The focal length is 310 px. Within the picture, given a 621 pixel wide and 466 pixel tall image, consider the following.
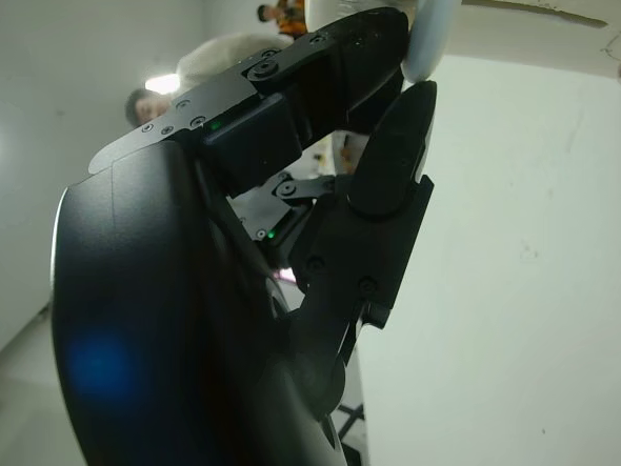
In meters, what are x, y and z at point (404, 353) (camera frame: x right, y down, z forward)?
(0.133, 0.171, 0.455)

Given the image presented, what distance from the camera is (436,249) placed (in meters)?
0.373

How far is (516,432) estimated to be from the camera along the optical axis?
227 mm

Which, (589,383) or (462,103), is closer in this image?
(589,383)

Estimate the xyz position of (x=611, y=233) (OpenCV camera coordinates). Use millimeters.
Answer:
(154, 0, 166)

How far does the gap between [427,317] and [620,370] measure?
232 mm

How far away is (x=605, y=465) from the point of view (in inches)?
6.17

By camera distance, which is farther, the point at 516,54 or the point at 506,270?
the point at 506,270

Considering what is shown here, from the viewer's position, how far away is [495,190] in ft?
0.879

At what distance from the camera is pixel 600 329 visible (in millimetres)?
169

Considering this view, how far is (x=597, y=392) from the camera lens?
167 mm

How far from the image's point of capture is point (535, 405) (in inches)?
8.34

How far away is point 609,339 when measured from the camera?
163mm

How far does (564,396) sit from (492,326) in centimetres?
7.6

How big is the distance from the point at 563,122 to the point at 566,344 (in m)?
0.135

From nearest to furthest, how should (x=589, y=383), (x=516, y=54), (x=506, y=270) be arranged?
(x=516, y=54)
(x=589, y=383)
(x=506, y=270)

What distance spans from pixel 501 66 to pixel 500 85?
0.055 ft
